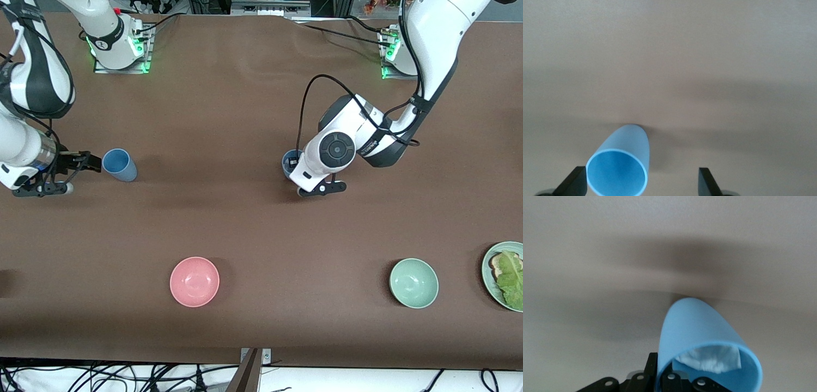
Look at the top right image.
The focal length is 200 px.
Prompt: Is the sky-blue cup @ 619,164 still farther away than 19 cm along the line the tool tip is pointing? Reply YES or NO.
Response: NO

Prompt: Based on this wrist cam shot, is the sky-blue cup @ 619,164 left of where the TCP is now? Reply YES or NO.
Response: YES

